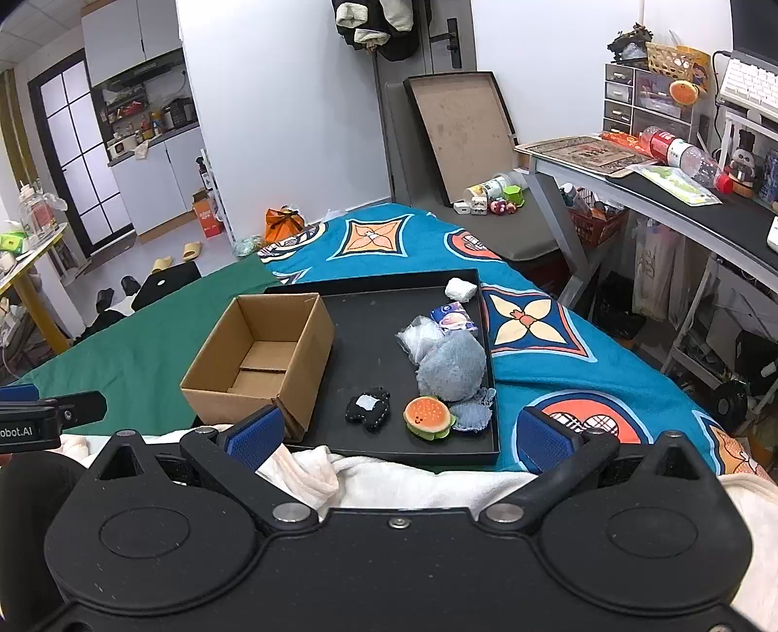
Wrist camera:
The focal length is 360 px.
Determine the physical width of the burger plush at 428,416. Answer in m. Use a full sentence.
The burger plush at 428,416 is approximately 0.062 m in width.
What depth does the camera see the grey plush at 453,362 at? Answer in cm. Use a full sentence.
Relative to the camera, the grey plush at 453,362 sits at a depth of 42.2 cm.
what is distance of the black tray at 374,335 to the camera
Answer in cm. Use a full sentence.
In this image, the depth of the black tray at 374,335 is roughly 57.7 cm.
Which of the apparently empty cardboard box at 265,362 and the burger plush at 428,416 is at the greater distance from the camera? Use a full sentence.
For the apparently empty cardboard box at 265,362 versus the burger plush at 428,416, the deeper object is the apparently empty cardboard box.
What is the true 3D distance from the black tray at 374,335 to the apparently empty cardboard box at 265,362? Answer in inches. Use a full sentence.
The segment joining the black tray at 374,335 and the apparently empty cardboard box at 265,362 has a length of 7.1 in.
